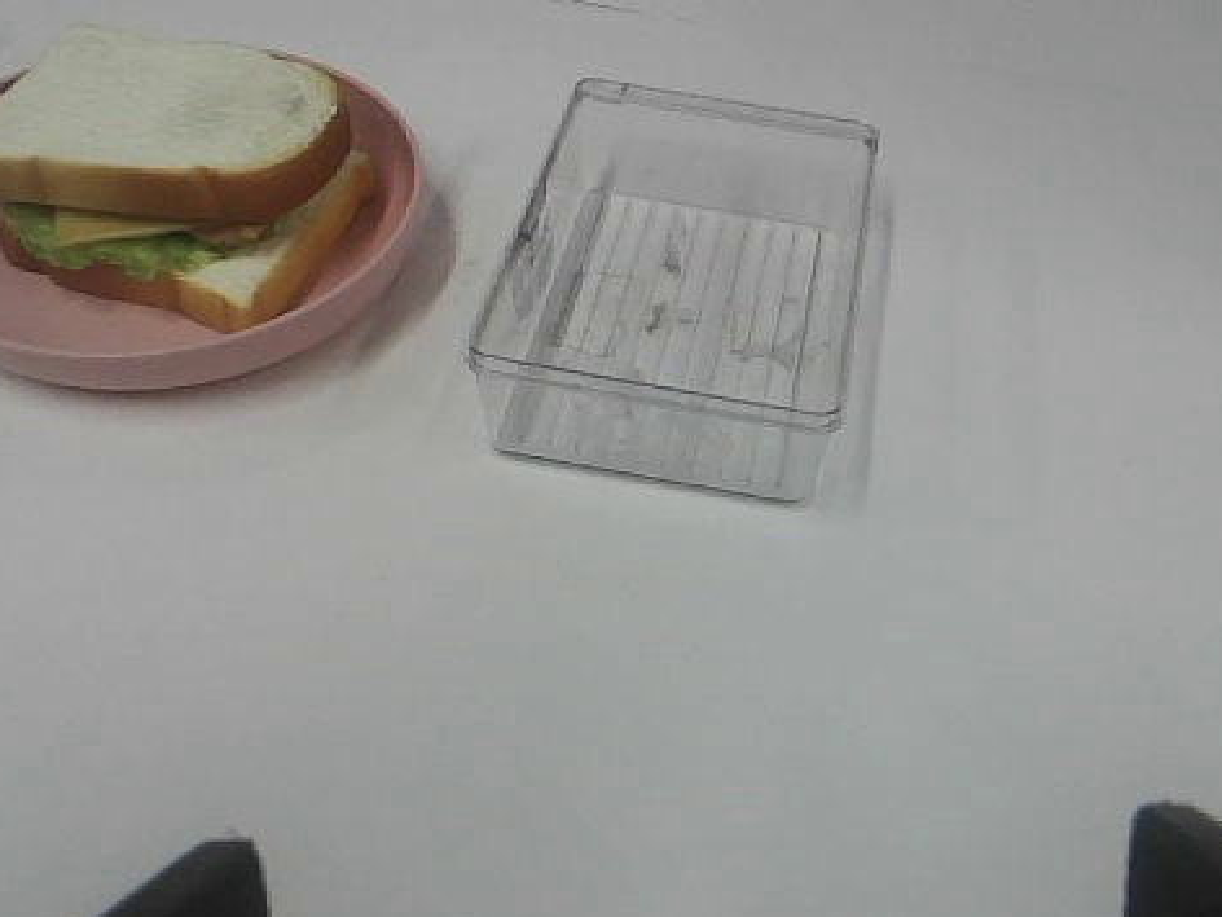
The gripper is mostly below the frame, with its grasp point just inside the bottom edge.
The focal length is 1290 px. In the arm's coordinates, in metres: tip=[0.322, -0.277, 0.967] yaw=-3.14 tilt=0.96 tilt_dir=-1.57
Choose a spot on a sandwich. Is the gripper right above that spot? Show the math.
Sandwich: pixel (190, 180)
Spot straight below the gripper: below the picture
Offset right in the picture: about -0.173 m
Offset up in the picture: about 0.350 m
Picture right, in the arm's axes = (cos(yaw), sin(yaw)) = (cos(-3.14), sin(-3.14)) = (-1.000, -0.002)
Picture up, in the arm's axes = (-sin(yaw), cos(yaw)) = (0.002, -1.000)
Move = offset right * picture right + offset up * picture up = -0.173 * (-1.000, -0.002) + 0.350 * (0.002, -1.000) = (0.174, -0.350) m
Target = tip + move = (0.322, -0.277) + (0.174, -0.350) = (0.496, -0.627) m
Length of the move = sqrt(0.174^2 + (-0.350)^2) = 0.391 m
Lined up (within 0.02 m)? 0.391 >= 0.02, so no
